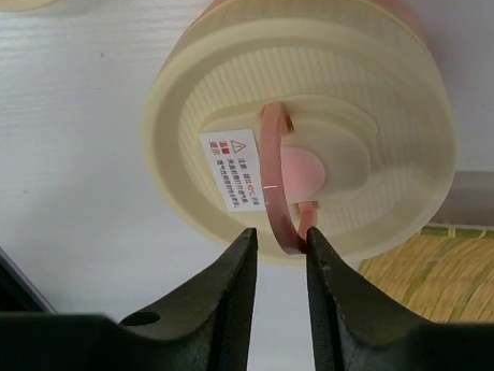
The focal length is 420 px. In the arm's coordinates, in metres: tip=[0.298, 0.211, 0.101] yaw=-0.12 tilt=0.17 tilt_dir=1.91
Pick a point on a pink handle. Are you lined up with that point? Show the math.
Pink handle: at (276, 125)
Where the gripper would land: (283, 196)
Offset right in the image: about -0.002 m
Offset up in the image: about 0.036 m
Image right, in the arm's axes = (cos(yaw), sin(yaw)) = (cos(-0.12), sin(-0.12)) = (0.993, -0.120)
Image up, in the arm's axes = (-sin(yaw), cos(yaw)) = (0.120, 0.993)
Move = offset right * image right + offset up * image up = -0.002 * (0.993, -0.120) + 0.036 * (0.120, 0.993) = (0.002, 0.036) m
New position = tip + move = (0.298, 0.211) + (0.002, 0.036) = (0.300, 0.247) m
Length of the move = sqrt(0.002^2 + 0.036^2) = 0.036 m
Lined up (within 0.02 m)? 0.036 >= 0.02, so no
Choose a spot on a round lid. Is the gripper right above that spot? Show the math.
Round lid: at (313, 57)
Where the gripper would land: (283, 196)
Offset right in the image: about 0.008 m
Offset up in the image: about 0.055 m
Image right, in the arm's axes = (cos(yaw), sin(yaw)) = (cos(-0.12), sin(-0.12)) = (0.993, -0.120)
Image up, in the arm's axes = (-sin(yaw), cos(yaw)) = (0.120, 0.993)
Move = offset right * image right + offset up * image up = 0.008 * (0.993, -0.120) + 0.055 * (0.120, 0.993) = (0.015, 0.054) m
New position = tip + move = (0.298, 0.211) + (0.015, 0.054) = (0.313, 0.265) m
Length of the move = sqrt(0.015^2 + 0.054^2) = 0.056 m
Lined up (within 0.02 m)? 0.056 >= 0.02, so no
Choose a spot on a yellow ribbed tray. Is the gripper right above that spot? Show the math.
Yellow ribbed tray: at (451, 274)
Where the gripper would land: (283, 196)
Offset right in the image: about 0.104 m
Offset up in the image: about -0.110 m
Image right, in the arm's axes = (cos(yaw), sin(yaw)) = (cos(-0.12), sin(-0.12)) = (0.993, -0.120)
Image up, in the arm's axes = (-sin(yaw), cos(yaw)) = (0.120, 0.993)
Move = offset right * image right + offset up * image up = 0.104 * (0.993, -0.120) + (-0.110) * (0.120, 0.993) = (0.090, -0.122) m
New position = tip + move = (0.298, 0.211) + (0.090, -0.122) = (0.388, 0.089) m
Length of the move = sqrt(0.090^2 + (-0.122)^2) = 0.152 m
Lined up (within 0.02 m)? 0.152 >= 0.02, so no
